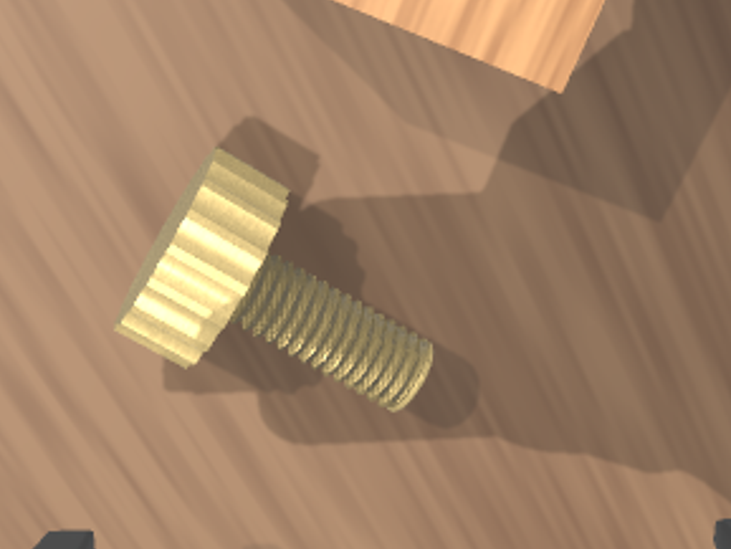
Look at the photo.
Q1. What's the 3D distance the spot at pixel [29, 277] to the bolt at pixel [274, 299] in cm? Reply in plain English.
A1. Approximately 4.1 cm.

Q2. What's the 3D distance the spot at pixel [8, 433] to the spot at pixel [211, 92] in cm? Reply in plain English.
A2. Approximately 6.4 cm.

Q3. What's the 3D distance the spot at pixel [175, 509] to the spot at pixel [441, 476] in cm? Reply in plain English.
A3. Approximately 4.5 cm.

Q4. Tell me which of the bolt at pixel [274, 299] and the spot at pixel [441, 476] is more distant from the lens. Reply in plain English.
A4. That's the spot at pixel [441, 476].

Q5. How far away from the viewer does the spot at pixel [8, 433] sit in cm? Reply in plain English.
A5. It's 17.1 cm away.

